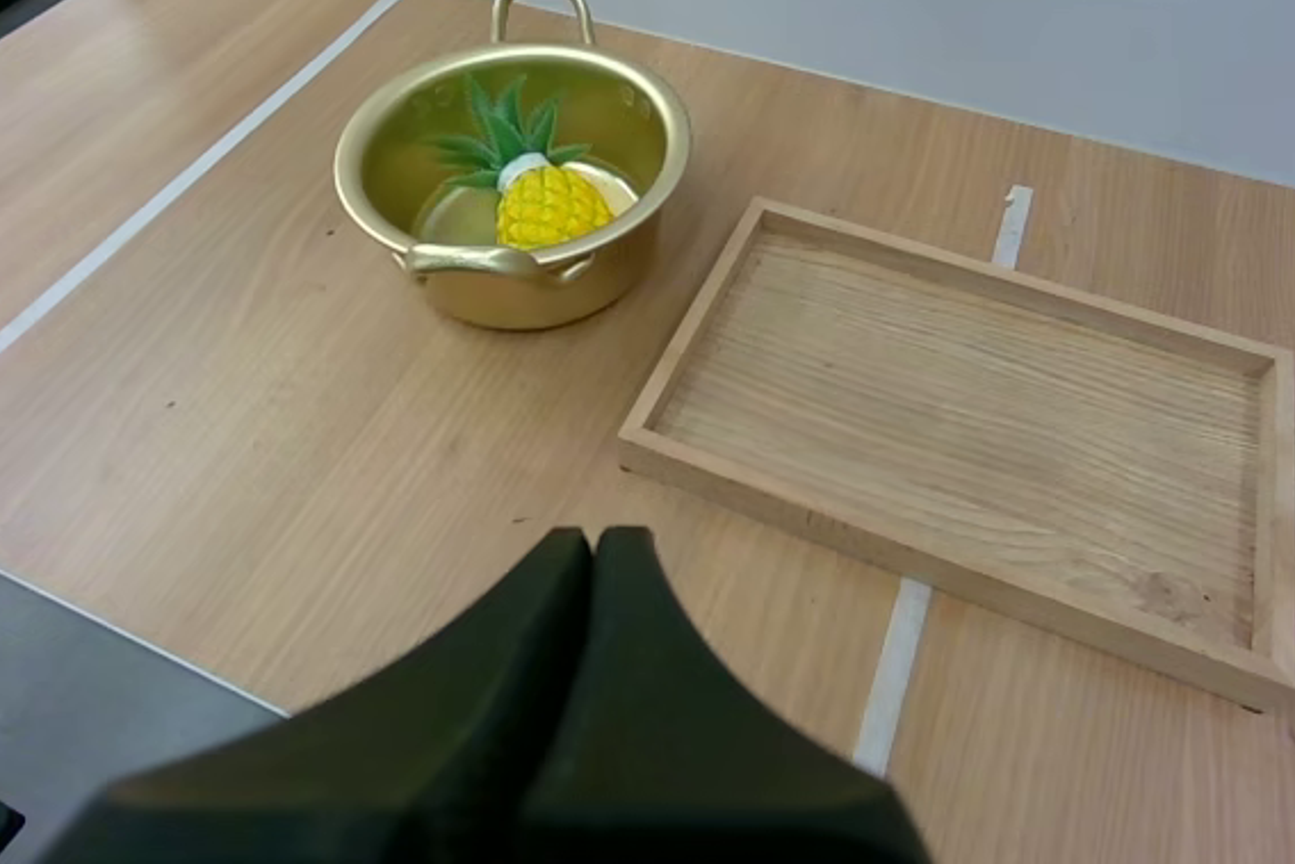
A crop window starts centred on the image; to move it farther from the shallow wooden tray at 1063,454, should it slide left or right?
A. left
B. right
A
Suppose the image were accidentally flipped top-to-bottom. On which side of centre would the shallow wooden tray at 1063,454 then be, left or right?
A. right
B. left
A
